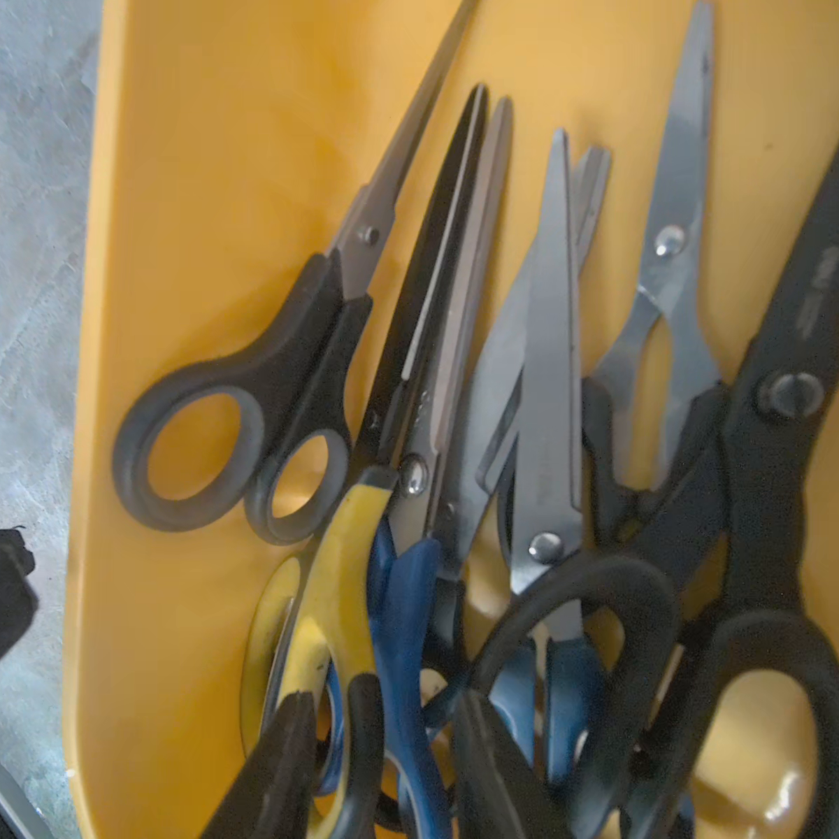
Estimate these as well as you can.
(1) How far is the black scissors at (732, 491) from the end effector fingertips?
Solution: The black scissors at (732, 491) are located 3.0 in from the end effector's fingertips.
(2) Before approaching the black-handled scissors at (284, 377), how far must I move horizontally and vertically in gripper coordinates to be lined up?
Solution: The sideways and vertical offset from the gripper's axis to the black-handled scissors at (284, 377) is 1.0 in to the left and 2.0 in up.
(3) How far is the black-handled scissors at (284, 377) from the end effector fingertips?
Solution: The black-handled scissors at (284, 377) are located 2.7 in from the end effector's fingertips.
